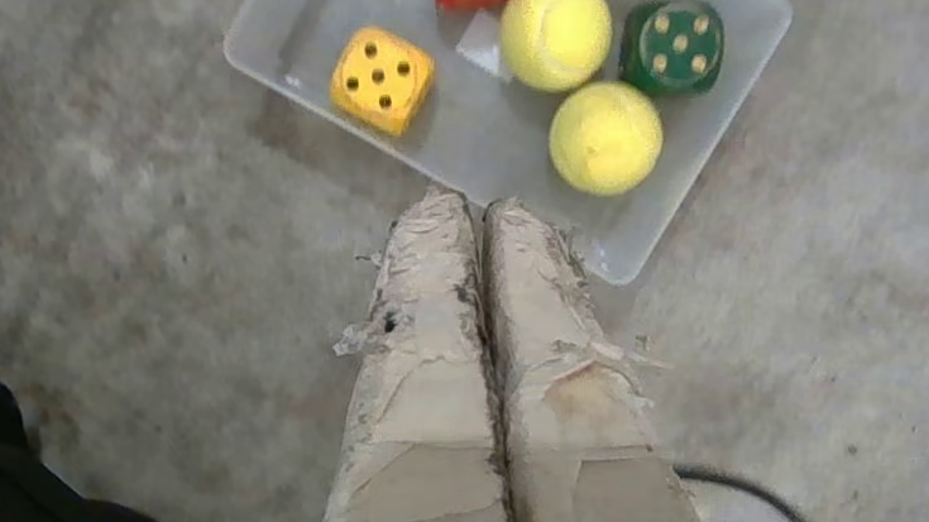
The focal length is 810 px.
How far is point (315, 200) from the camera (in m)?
0.532
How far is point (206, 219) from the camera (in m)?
0.537
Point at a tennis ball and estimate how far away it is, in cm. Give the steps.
Position in the image: (558, 13)
Opposite edges: (501, 33), (611, 33)
Span in pixels = 611 - 501 = 110 px
Actual span ≈ 6.2 cm
Depth = focal length × actual span / span in pixels = 810 × 6.2 / 110 = 45.7 cm
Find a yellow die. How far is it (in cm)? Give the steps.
Position in the image: (383, 66)
Opposite edges: (340, 58), (422, 101)
Span in pixels = √((422 - 340)² + (101 - 58)²) = 93 px
Actual span ≈ 5.3 cm
Depth = focal length × actual span / span in pixels = 810 × 5.3 / 93 = 46.2 cm
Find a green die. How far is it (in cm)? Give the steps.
Position in the image: (670, 63)
Opposite edges: (622, 48), (723, 48)
Span in pixels = 723 - 622 = 101 px
Actual span ≈ 5.5 cm
Depth = focal length × actual span / span in pixels = 810 × 5.5 / 101 = 44.1 cm
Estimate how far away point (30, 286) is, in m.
0.550
